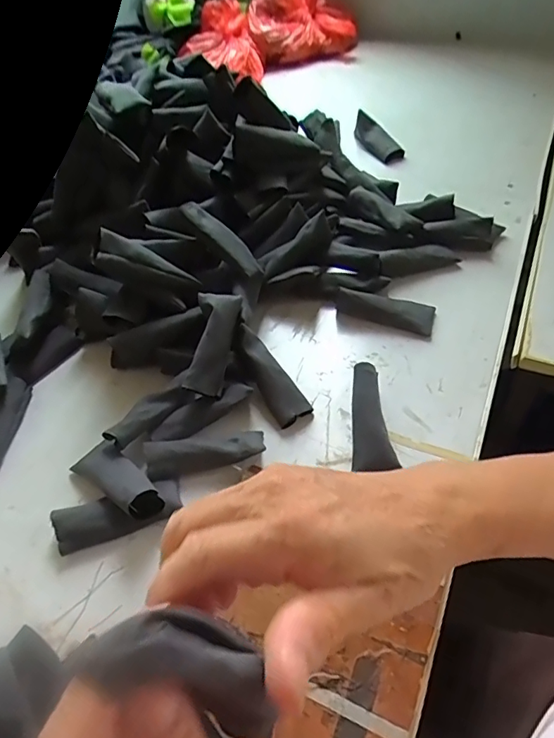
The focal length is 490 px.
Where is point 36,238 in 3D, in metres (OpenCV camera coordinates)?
(-0.286, -0.156, 0.583)

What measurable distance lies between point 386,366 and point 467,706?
0.303 m

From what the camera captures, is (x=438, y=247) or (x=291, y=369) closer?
(x=291, y=369)

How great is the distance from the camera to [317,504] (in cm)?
17.6

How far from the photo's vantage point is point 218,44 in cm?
97.6

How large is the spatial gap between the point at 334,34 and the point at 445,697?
1130 mm

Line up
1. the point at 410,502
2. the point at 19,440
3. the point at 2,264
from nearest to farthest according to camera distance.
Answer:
the point at 410,502 < the point at 19,440 < the point at 2,264

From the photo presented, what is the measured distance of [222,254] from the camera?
515mm

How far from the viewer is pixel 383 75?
947mm

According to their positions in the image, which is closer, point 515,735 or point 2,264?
point 515,735

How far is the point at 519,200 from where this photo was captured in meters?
0.656

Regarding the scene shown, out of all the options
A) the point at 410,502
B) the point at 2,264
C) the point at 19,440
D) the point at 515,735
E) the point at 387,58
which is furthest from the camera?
the point at 387,58

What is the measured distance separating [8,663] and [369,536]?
0.321 meters

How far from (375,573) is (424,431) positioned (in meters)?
0.303

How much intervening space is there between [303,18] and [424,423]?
3.206ft

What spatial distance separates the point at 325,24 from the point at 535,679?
45.08 inches

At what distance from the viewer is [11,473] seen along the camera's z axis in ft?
1.509

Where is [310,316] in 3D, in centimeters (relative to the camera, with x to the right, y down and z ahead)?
(3.8, -6.0, 56.0)

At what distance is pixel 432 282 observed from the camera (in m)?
0.570

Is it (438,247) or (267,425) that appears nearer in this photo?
(267,425)

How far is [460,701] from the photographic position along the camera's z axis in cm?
40.1

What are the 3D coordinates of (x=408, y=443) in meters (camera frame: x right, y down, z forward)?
(0.121, 0.068, 0.446)

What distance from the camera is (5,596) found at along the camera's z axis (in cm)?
38.8
